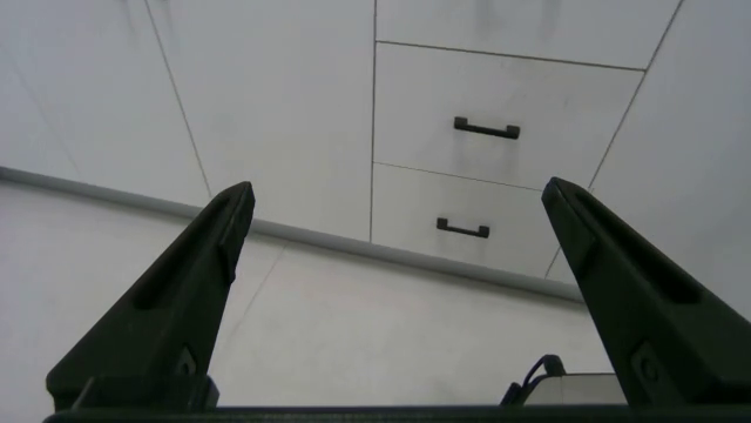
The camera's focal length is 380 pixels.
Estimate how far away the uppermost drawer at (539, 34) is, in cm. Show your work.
Actual size ≈ 36.9 cm
Opposite edges: (378, 34), (658, 34)
Apparent size = 658 − 378 = 280 px
Depth = focal length × actual size ÷ apparent size = 380 × 36.9 ÷ 280 = 50.1 cm
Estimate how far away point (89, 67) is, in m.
0.767
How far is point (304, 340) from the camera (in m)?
0.796
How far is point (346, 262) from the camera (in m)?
0.929
